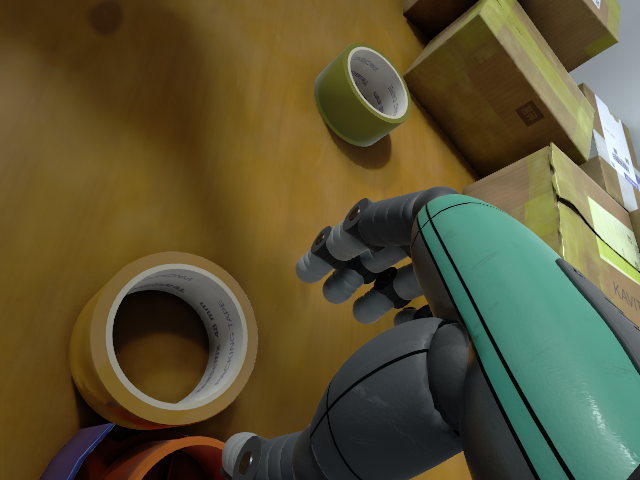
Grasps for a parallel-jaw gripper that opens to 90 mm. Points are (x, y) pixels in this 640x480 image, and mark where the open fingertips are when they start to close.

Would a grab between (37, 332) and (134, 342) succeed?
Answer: Yes

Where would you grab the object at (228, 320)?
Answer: [[121, 254], [145, 306]]

